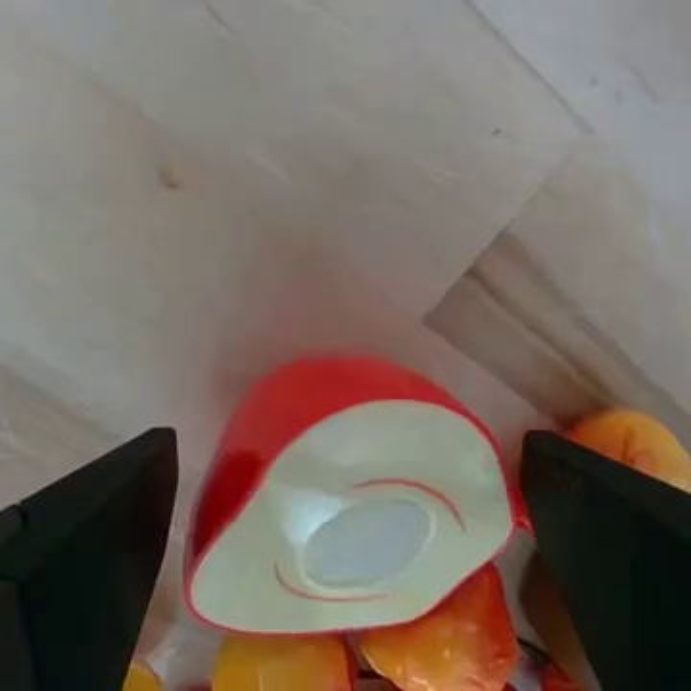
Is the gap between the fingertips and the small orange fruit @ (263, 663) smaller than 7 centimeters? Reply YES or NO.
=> YES
